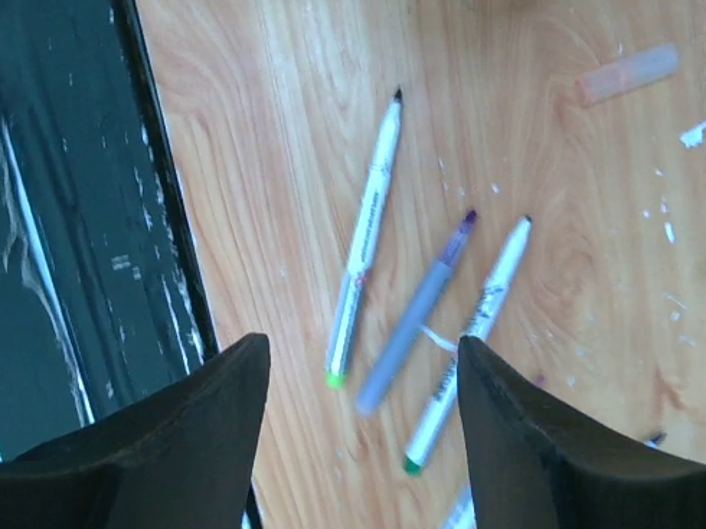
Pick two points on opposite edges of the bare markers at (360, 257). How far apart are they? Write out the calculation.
Physical span: about 13.4 cm
Endpoints: (331, 386), (398, 91)
Span in the image = sqrt((398 - 331)^2 + (386 - 91)^2) = 303 px
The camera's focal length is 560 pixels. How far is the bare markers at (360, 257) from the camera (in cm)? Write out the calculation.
Depth = focal length * physical span / span in the image = 560 * 13.4 / 303 = 24.8 cm
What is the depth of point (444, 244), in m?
0.251
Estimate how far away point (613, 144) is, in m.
0.239
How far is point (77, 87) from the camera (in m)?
0.247
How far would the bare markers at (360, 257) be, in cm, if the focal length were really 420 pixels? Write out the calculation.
Depth = focal length * physical span / span in the image = 420 * 13.4 / 303 = 18.6 cm
